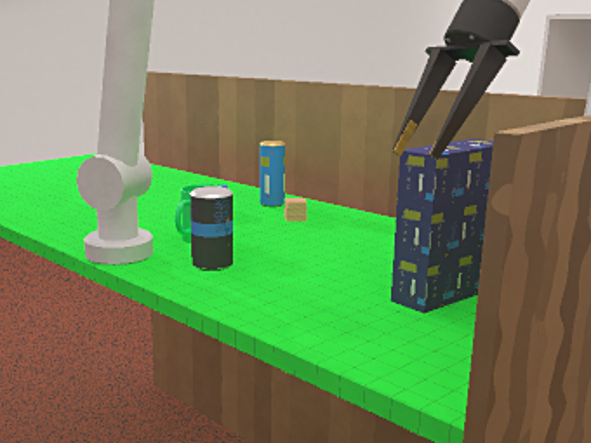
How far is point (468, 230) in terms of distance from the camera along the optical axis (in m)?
1.003

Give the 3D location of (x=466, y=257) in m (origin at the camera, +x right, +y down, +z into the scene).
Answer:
(0.229, 0.050, 1.014)

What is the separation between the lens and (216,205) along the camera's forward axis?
3.603 feet

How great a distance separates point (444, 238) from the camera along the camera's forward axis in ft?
3.185

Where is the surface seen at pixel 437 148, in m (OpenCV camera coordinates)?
(0.142, -0.073, 0.765)

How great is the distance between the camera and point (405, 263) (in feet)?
3.239

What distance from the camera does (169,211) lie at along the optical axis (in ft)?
4.916

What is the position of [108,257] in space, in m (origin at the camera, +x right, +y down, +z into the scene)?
(-0.298, 0.058, 1.138)

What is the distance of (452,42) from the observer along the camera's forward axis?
0.816 metres

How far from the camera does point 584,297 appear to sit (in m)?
0.770

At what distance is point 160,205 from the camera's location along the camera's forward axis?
1542 mm

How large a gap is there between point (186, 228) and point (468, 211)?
19.73 inches

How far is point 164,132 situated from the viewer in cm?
223.7
